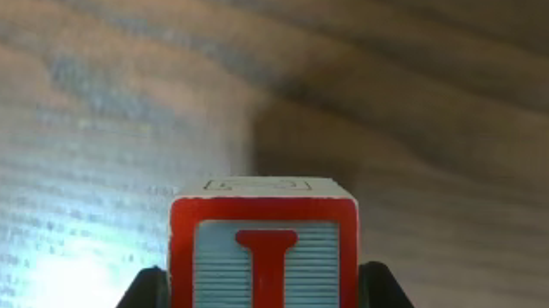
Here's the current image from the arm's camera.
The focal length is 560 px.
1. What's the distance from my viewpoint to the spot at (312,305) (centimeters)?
8.5 centimeters
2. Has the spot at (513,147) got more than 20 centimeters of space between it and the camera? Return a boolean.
False
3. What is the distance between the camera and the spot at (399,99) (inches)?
5.5 inches
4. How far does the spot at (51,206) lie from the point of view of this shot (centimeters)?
14.4 centimeters
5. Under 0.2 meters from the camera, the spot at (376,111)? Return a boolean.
True
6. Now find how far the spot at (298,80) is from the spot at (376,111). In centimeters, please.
2.1 centimeters
